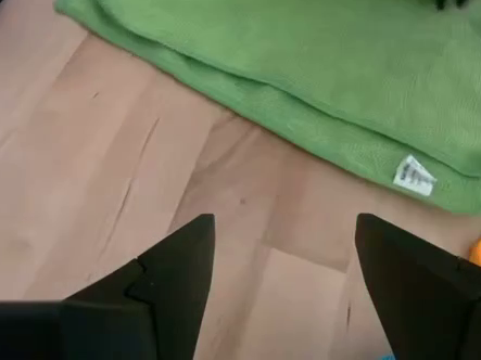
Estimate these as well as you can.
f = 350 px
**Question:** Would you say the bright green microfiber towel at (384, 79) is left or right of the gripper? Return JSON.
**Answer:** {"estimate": "right"}

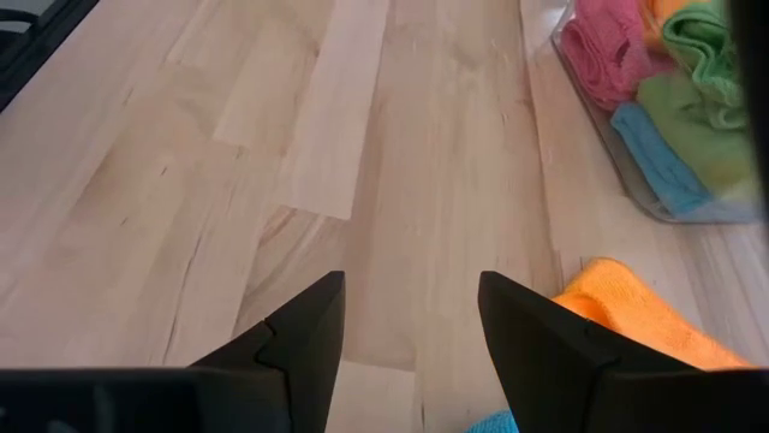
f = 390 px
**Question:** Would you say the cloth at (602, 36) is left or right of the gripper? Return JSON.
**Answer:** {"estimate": "right"}

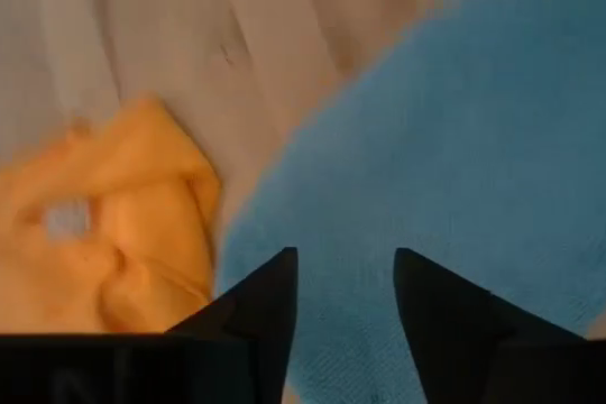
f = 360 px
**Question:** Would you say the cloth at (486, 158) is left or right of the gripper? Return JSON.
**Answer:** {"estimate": "right"}

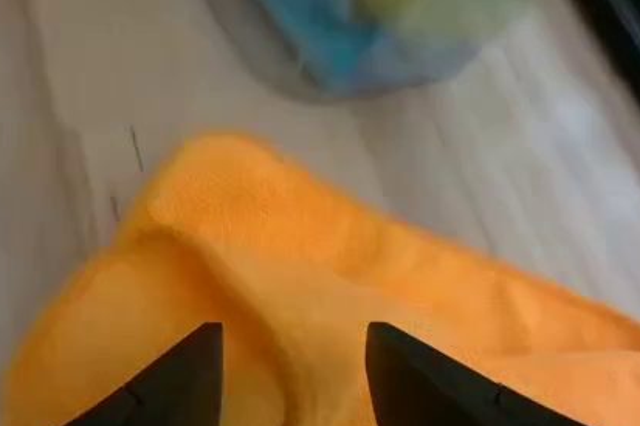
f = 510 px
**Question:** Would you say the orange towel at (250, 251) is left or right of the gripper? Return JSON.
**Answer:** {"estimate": "left"}

